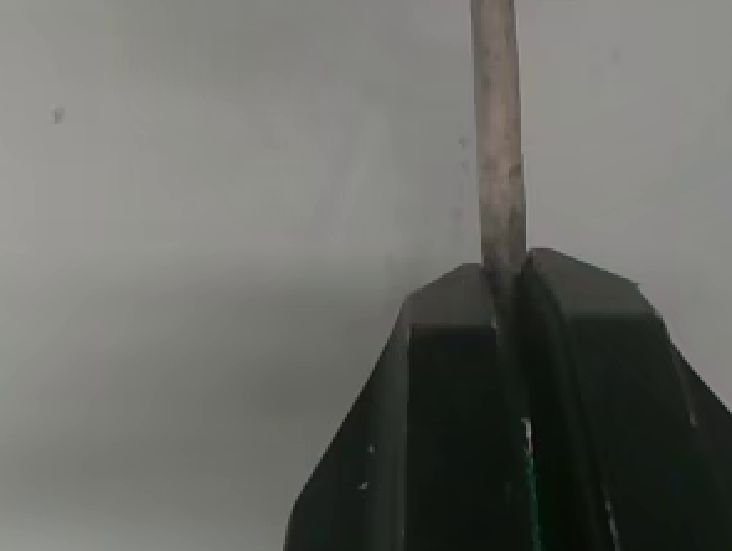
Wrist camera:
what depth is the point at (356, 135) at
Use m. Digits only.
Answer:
0.139
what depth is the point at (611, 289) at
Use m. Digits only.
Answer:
0.082
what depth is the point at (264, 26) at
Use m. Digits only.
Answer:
0.142
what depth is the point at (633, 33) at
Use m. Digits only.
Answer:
0.137
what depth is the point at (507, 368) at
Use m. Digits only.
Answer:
0.073
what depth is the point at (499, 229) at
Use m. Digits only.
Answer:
0.102
